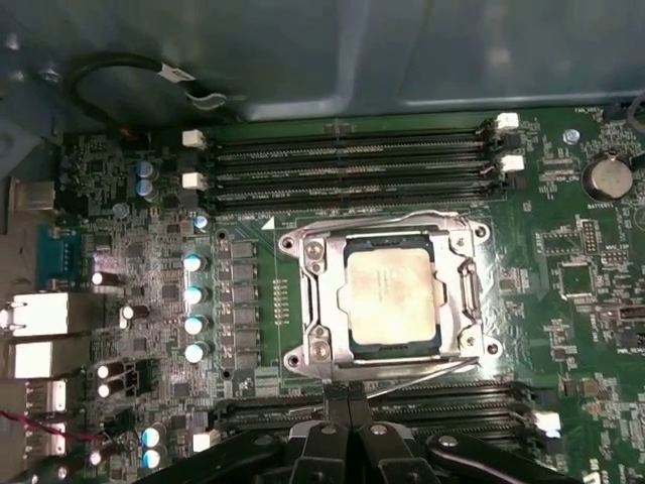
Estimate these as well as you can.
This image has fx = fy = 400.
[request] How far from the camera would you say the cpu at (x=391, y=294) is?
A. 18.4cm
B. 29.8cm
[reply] A
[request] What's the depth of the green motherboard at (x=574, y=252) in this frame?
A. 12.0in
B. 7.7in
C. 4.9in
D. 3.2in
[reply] B
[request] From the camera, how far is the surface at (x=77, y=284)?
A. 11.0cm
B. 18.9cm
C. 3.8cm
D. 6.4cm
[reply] B
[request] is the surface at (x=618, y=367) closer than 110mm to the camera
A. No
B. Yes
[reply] A
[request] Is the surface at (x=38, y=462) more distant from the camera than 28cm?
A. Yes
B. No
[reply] B
